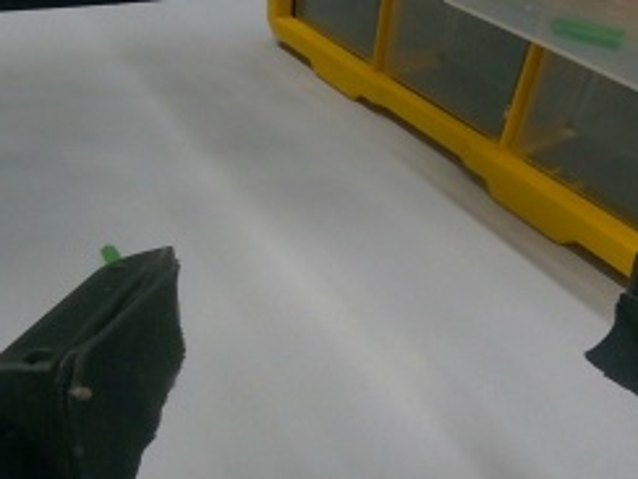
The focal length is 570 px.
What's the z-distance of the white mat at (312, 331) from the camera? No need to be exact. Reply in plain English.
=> From the viewpoint of this photo, the white mat at (312, 331) is 244 millimeters away.
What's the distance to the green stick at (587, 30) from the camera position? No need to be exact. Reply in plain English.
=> The distance from the camera to the green stick at (587, 30) is 187 millimeters.
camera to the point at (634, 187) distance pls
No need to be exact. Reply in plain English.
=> In camera coordinates, the point at (634, 187) has a depth of 269 millimeters.
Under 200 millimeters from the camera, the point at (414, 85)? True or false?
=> False.
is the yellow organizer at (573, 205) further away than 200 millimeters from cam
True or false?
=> True.
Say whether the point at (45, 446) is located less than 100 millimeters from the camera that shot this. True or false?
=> True.
